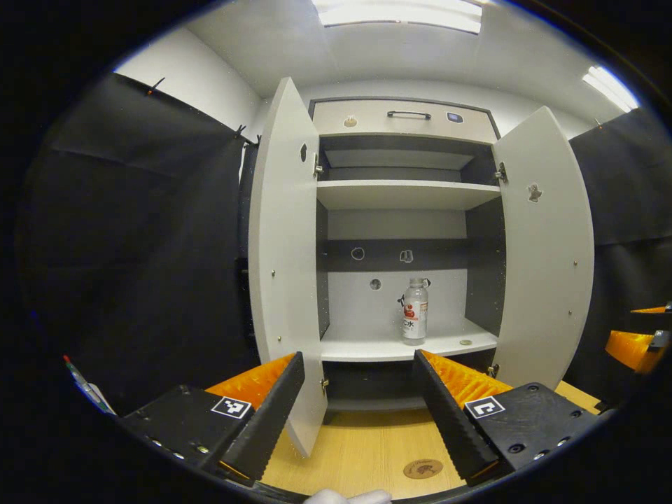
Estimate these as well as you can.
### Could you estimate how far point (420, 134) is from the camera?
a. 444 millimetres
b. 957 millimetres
a.

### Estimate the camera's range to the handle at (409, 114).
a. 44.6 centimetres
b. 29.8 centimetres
a.

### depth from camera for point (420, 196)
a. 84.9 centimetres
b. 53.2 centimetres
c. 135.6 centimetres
b.

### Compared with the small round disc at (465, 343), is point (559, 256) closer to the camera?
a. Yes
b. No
a.

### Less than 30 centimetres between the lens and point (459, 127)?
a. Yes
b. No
b.

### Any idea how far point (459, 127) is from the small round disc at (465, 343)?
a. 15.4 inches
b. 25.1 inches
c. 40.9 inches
b.

